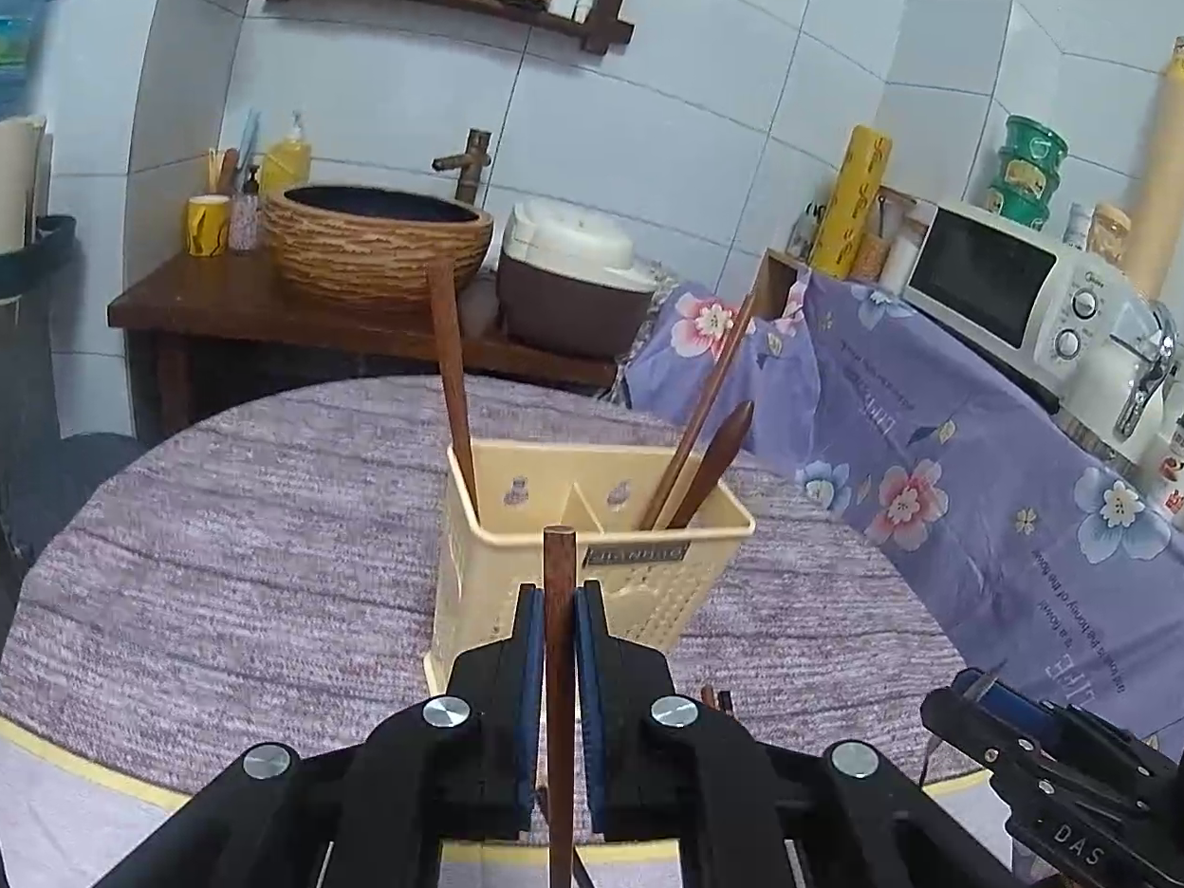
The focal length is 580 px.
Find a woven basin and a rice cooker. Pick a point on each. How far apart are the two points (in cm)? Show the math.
Woven basin: pixel (350, 245), depth ≈ 73.0 cm
Rice cooker: pixel (571, 284), depth ≈ 76.9 cm
Gap in the image plane ≈ 30.9 cm
Depth gap = 76.9 - 73.0 = 3.9 cm
Distance = sqrt(gap in the image plane^2 + depth gap^2) = sqrt(30.9^2 + 3.9^2) = 31.1 cm
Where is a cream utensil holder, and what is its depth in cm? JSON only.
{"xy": [656, 579], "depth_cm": 26.9}
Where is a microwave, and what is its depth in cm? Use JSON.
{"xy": [1030, 301], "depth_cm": 71.6}
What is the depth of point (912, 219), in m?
1.009
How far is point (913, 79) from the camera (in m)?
1.023
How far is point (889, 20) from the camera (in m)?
1.013
